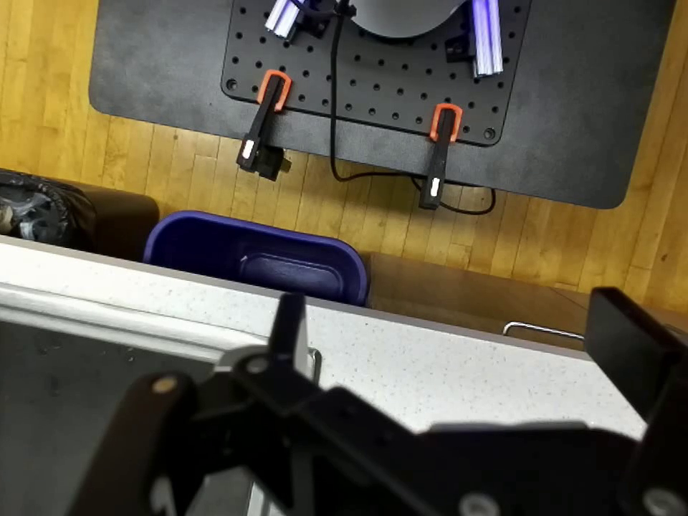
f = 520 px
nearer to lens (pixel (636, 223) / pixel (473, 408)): Pixel (473, 408).
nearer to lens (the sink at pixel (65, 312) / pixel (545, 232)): The sink at pixel (65, 312).
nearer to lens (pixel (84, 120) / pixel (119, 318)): Pixel (119, 318).
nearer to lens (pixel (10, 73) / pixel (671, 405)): Pixel (671, 405).
